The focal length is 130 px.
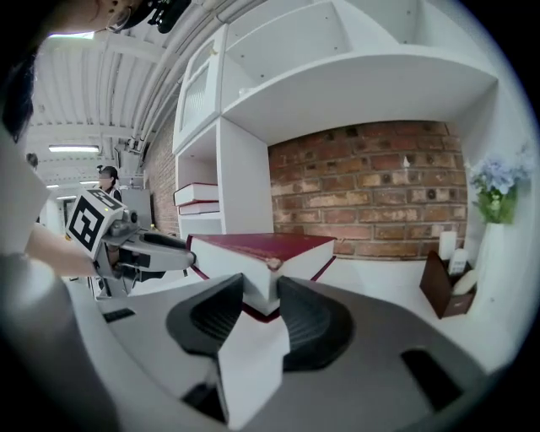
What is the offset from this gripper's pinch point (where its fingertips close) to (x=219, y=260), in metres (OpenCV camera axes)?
(-0.038, -0.009, 0.015)

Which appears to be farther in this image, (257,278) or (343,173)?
(343,173)

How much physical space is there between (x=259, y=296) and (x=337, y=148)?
1.636ft

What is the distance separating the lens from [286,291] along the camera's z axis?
8.7 cm

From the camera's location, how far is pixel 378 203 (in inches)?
13.18

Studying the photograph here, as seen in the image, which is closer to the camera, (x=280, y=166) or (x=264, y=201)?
(x=264, y=201)

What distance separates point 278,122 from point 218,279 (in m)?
0.397

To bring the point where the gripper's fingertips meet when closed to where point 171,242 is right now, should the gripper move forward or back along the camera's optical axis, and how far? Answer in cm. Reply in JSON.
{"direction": "forward", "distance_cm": 8.7}

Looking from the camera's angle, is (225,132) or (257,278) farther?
(225,132)

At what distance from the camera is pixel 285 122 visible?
31.6 cm

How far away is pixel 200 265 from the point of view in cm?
14.4

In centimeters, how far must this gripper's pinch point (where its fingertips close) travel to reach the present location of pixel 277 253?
2.8

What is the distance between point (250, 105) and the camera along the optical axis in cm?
23.8

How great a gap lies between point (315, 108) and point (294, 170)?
0.824 feet

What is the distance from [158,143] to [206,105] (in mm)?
2307

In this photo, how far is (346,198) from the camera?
1.288ft

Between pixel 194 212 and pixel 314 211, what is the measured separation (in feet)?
1.348

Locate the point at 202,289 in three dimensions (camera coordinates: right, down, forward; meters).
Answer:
(-0.037, 0.045, 0.068)

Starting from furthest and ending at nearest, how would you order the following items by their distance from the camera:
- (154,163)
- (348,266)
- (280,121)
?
(154,163) > (348,266) > (280,121)

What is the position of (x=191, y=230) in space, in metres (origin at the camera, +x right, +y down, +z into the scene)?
(-0.280, 0.056, 0.459)

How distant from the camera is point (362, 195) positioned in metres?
0.362

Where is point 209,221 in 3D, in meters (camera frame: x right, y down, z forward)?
(-0.221, 0.021, 0.498)

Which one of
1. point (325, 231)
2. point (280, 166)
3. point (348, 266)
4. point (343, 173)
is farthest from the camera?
point (280, 166)

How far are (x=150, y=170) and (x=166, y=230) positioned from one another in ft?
4.865

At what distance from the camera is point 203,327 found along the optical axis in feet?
0.166

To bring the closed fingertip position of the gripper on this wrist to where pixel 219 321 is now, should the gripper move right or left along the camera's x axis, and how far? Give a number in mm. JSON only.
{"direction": "left", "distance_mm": 22}

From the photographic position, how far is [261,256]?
104 mm
